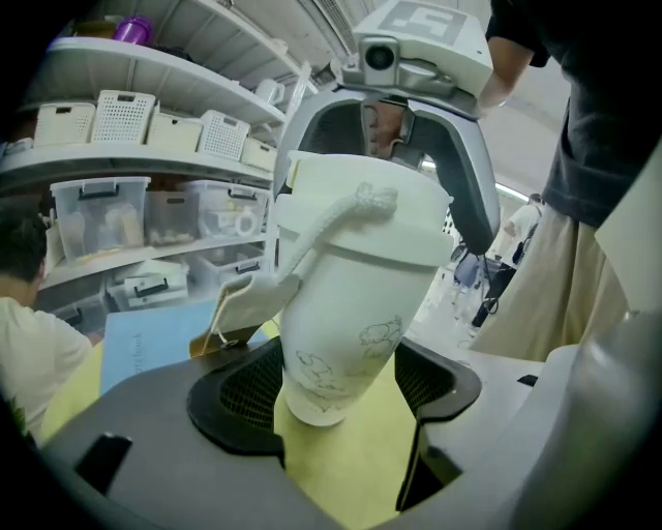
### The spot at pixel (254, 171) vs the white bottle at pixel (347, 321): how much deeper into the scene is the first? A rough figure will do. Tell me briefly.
29 inches farther.

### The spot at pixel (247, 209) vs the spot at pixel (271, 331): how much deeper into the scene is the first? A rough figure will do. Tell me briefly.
24 inches farther.

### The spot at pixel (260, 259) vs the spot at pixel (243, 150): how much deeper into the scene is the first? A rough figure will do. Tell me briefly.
12 inches farther.

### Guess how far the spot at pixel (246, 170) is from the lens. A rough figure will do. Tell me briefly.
30 inches, roughly.

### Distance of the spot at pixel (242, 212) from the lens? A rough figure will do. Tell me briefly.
31 inches, roughly.

